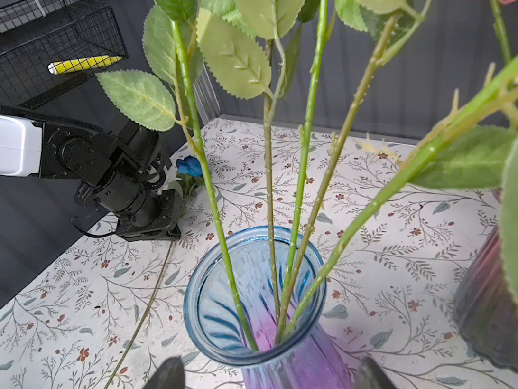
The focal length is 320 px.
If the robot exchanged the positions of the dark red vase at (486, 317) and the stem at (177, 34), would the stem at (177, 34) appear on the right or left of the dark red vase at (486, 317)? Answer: Right
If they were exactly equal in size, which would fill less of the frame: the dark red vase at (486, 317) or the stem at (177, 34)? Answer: The dark red vase
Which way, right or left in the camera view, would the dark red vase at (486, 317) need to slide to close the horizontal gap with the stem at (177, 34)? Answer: Left
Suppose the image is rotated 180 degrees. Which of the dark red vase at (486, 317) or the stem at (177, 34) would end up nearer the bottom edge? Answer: The stem
